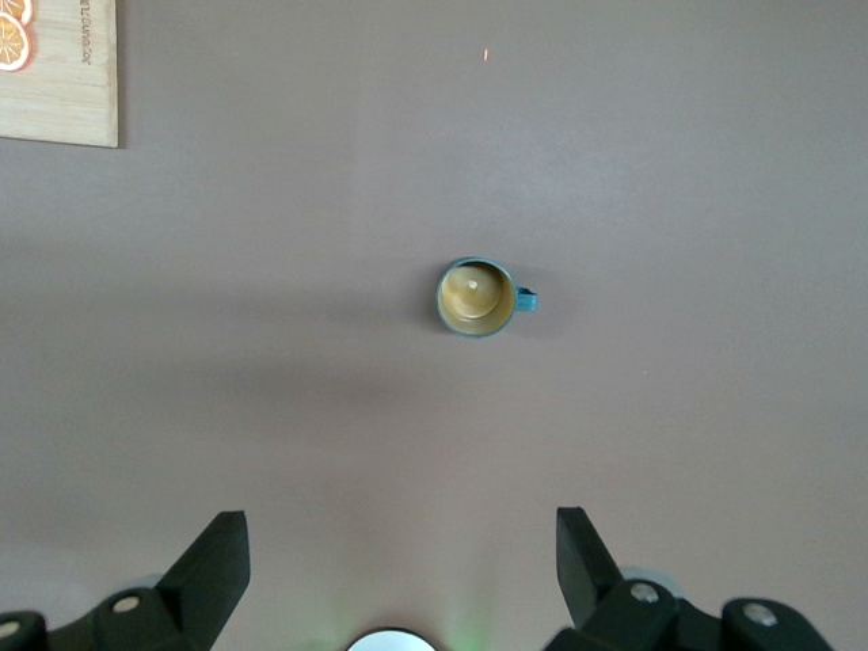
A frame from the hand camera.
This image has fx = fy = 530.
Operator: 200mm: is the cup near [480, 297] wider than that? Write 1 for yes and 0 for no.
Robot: 0
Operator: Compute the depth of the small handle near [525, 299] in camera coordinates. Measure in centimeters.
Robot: 60.9cm
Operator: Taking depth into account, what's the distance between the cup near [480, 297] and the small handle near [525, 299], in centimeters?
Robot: 5.6cm
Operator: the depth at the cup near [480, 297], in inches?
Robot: 24.9in
